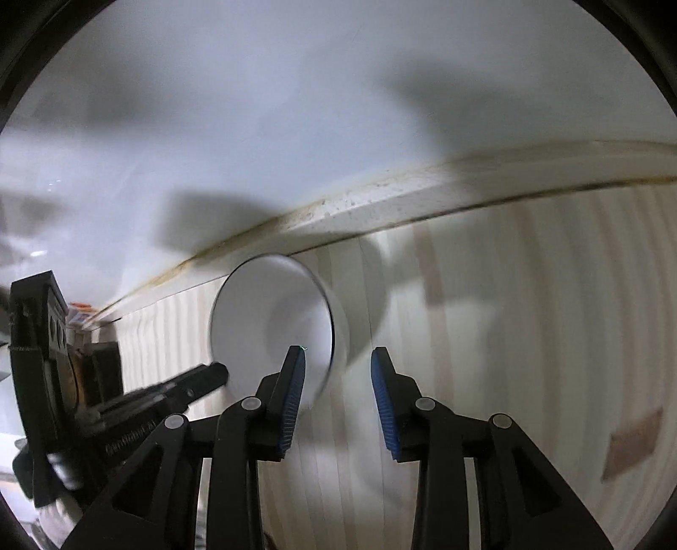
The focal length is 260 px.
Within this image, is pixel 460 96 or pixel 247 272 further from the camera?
pixel 247 272

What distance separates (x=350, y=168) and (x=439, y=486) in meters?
0.16

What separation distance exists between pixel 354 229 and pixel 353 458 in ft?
0.64

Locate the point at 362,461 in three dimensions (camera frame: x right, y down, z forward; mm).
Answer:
(22, 148, 186)

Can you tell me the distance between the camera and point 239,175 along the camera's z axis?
14.6 centimetres

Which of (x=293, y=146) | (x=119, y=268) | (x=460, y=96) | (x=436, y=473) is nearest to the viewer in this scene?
(x=436, y=473)

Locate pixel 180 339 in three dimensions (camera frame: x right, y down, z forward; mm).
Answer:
(-223, 75, 322)

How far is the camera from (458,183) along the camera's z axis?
15.6cm

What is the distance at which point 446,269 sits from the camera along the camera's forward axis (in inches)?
7.40

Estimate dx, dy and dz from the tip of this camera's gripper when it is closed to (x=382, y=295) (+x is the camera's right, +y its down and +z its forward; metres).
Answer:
(0.035, -0.030, 0.078)

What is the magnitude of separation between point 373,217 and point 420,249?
4.5 centimetres

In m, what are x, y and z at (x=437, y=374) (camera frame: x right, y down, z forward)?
(0.074, 0.065, 0.177)

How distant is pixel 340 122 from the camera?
0.12 meters

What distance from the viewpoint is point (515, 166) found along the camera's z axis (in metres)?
0.13

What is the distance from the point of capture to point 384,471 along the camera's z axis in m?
0.18

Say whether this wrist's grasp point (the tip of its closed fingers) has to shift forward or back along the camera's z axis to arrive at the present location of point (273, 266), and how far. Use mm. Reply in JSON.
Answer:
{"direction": "forward", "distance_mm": 59}

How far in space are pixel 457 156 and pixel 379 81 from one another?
80 millimetres

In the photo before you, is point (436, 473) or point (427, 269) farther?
point (427, 269)

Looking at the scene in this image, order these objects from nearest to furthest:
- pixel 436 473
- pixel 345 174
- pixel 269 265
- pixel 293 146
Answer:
pixel 436 473 < pixel 293 146 < pixel 345 174 < pixel 269 265

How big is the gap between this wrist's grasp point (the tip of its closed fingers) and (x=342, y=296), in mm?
98

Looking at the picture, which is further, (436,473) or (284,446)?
(284,446)

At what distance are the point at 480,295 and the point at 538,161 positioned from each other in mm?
109

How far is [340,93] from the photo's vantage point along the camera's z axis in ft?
0.32

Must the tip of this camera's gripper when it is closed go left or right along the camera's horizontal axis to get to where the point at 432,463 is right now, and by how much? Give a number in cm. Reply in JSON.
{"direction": "right", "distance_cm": 2.3}

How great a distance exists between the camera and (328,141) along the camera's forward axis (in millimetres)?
129

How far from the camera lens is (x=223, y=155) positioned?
12.6cm

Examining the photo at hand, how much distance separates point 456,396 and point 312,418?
12.5 cm
